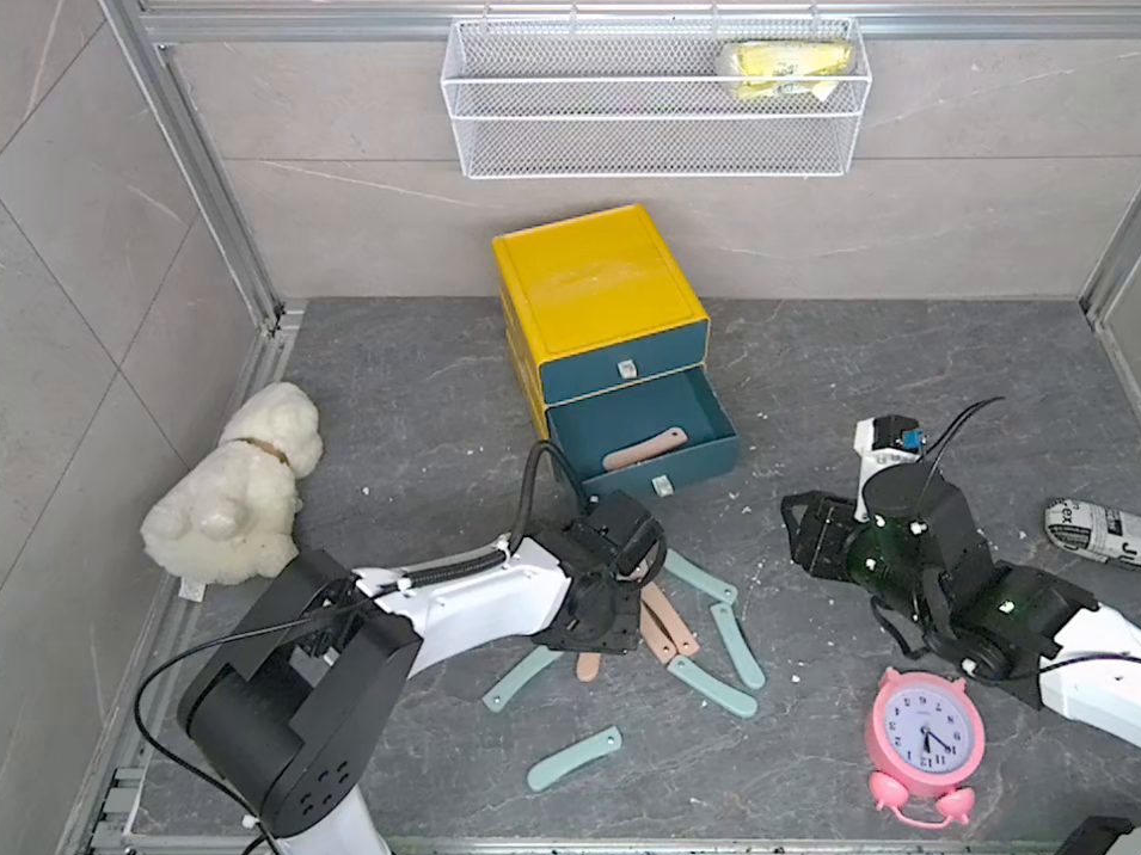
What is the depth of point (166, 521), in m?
0.883
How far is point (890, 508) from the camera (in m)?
0.610
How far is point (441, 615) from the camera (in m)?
0.531
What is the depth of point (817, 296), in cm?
124.9
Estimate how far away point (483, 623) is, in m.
0.576
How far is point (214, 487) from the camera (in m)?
0.904
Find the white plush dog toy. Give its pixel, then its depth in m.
(227, 520), 0.869 m
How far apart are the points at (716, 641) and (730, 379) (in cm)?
36.3
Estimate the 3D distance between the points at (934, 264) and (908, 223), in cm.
8.4
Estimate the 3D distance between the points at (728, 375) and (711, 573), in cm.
29.6
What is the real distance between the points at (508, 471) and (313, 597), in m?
0.568
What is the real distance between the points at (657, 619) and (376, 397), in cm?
47.3
